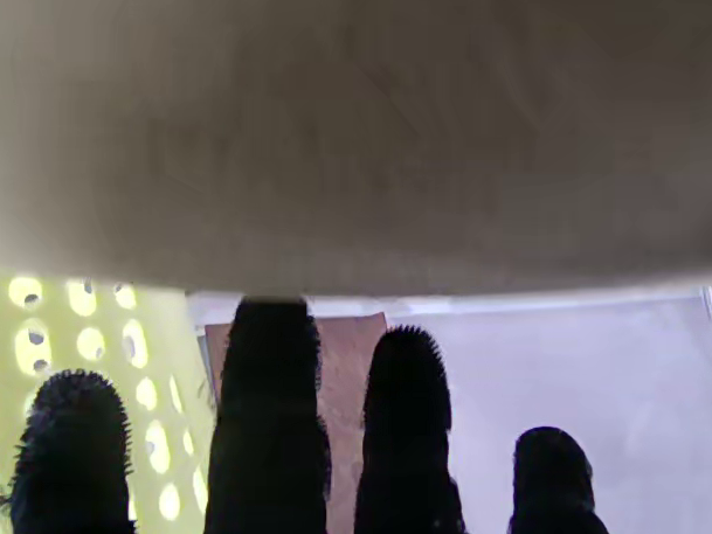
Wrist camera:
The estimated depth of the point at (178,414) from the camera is 0.226 m.
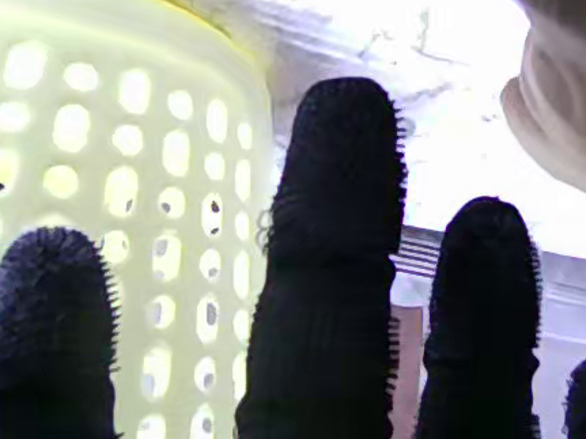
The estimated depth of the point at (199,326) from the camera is 0.250 m.
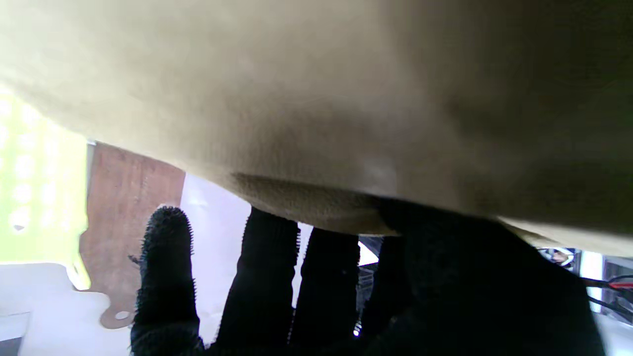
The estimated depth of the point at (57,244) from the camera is 0.197 m.
